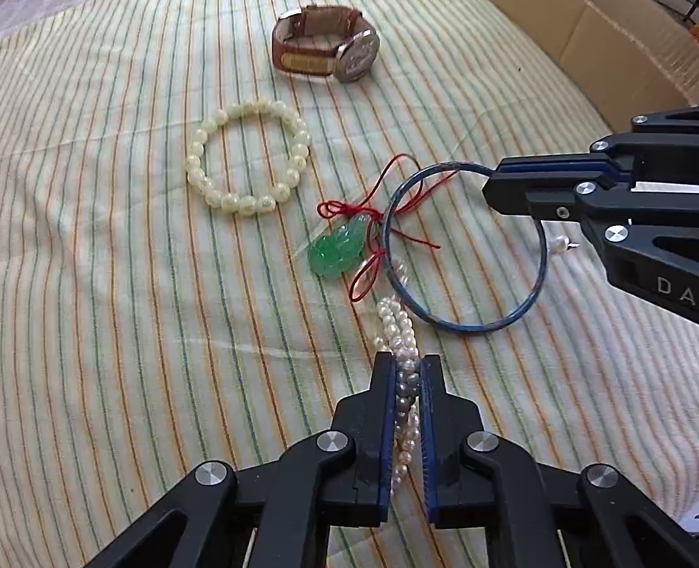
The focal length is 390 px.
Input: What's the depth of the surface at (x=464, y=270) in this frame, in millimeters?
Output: 153 millimeters
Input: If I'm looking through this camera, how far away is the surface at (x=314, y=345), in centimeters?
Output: 13.6 centimeters
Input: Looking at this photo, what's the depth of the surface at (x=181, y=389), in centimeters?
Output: 12.5 centimeters
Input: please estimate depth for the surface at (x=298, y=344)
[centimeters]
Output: 13.6 centimeters
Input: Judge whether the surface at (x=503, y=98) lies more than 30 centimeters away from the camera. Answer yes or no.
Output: no
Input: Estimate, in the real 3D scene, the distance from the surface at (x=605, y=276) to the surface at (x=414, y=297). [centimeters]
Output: 10.0 centimeters
